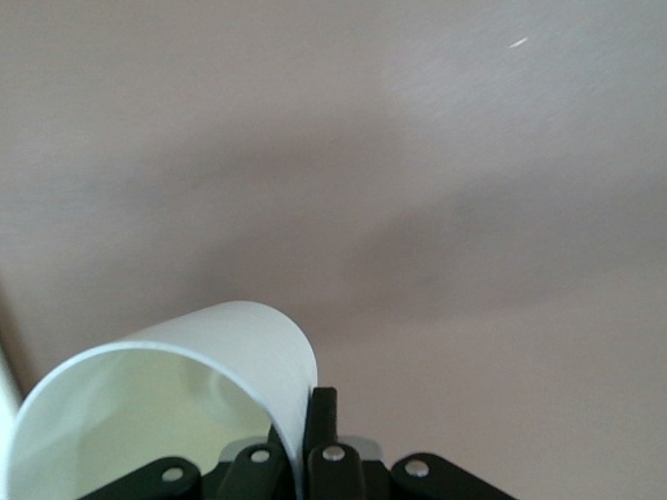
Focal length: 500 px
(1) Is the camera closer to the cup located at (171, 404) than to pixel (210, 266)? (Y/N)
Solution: Y
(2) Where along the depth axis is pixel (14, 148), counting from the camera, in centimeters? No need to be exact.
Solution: ~29 centimeters
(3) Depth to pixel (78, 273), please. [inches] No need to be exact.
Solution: ~12 inches
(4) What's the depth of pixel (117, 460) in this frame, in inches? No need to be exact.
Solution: ~6 inches
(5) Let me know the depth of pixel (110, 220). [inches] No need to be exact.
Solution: ~11 inches
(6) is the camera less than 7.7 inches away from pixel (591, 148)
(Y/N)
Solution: N
